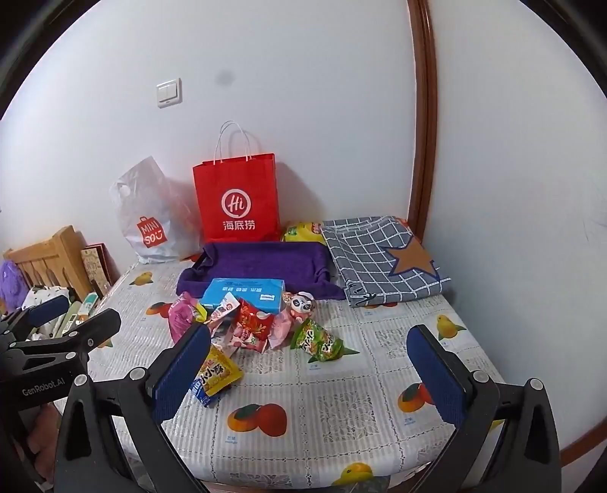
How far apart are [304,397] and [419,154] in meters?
0.737

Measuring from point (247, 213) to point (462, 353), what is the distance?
24.11 inches

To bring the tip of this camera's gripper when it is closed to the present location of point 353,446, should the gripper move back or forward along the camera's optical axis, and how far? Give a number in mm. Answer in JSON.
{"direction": "forward", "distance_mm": 97}

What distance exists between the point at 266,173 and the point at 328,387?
50.0 centimetres

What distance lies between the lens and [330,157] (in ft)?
2.178

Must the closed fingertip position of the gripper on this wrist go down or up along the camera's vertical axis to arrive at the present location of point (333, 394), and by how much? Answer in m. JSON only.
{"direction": "down", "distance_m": 0.162}

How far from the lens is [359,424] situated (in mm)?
254

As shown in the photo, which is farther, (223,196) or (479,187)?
(223,196)

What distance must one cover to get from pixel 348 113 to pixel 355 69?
5.98 inches

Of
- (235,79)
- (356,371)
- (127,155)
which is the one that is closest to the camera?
(356,371)

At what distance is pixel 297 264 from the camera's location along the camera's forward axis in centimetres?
60.8

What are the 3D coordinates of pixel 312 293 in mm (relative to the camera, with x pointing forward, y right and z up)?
(486, 10, -74)

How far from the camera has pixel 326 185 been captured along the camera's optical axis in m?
0.710

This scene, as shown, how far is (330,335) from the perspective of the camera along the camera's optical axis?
36.8 centimetres

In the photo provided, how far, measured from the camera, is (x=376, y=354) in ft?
1.174

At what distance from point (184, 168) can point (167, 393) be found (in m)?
0.744

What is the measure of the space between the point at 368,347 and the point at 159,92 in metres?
0.889

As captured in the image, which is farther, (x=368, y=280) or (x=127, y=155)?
(x=127, y=155)

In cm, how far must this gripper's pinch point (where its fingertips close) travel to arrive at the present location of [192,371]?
7.0

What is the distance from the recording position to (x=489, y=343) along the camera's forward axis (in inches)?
16.63

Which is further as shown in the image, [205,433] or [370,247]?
[370,247]

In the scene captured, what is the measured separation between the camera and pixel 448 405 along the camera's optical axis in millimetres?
60

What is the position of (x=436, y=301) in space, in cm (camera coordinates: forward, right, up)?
(47.1, 29.3, -9.8)

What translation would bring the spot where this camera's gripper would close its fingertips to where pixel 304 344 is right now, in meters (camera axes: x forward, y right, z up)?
(0.230, -0.007, -0.103)

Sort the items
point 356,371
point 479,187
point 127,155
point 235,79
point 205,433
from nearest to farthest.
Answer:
point 205,433 → point 356,371 → point 479,187 → point 235,79 → point 127,155

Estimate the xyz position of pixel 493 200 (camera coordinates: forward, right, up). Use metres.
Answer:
(0.403, 0.431, 0.135)

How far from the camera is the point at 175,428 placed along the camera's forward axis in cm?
22.6
